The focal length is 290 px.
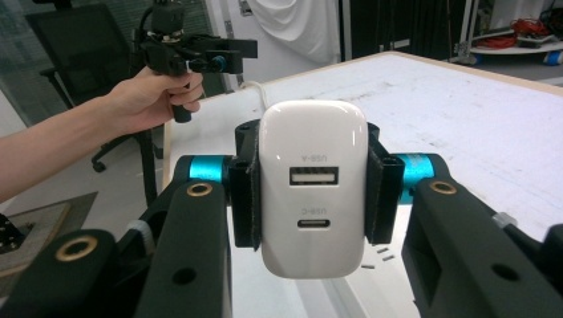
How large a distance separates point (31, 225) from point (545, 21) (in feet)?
13.542

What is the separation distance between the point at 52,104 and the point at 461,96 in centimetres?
287.9

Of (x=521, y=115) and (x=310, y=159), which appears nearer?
(x=310, y=159)

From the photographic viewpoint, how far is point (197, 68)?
12.26 inches

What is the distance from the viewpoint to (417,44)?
55.69 inches

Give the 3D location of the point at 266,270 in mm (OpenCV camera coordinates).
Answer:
(-11, 84, 216)

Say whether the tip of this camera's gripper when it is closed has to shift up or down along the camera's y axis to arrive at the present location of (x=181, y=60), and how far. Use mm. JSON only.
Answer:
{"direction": "up", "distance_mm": 111}

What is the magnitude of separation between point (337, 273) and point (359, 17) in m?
1.996

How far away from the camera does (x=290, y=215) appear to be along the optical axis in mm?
94

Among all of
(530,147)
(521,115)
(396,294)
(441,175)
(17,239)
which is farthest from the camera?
(17,239)

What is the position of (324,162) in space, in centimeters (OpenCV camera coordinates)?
(1.4, 0.1, 9.2)

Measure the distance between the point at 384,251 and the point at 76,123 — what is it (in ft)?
1.212

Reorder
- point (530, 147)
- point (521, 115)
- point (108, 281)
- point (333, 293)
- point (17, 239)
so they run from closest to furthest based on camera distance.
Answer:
point (108, 281)
point (333, 293)
point (530, 147)
point (521, 115)
point (17, 239)

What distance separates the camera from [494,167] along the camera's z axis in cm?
27.3

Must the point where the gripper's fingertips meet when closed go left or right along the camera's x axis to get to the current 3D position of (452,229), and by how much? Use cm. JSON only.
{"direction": "right", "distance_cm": 2.8}

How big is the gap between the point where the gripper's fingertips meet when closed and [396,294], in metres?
0.094

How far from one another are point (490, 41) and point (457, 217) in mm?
3285

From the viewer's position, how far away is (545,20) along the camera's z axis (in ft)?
8.389

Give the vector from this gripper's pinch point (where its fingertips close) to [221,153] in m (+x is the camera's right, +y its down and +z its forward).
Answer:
(-0.089, -0.014, 0.276)

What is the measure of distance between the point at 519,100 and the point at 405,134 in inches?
6.86

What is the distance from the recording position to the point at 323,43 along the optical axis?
1.839 metres

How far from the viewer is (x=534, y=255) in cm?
6.3

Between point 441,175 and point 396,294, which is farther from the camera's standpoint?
point 396,294

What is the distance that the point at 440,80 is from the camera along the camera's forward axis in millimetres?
485

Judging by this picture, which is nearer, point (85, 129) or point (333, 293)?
point (333, 293)

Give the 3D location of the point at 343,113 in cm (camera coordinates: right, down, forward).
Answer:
(1.9, -1.4, 9.1)

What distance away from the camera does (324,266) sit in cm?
9.6
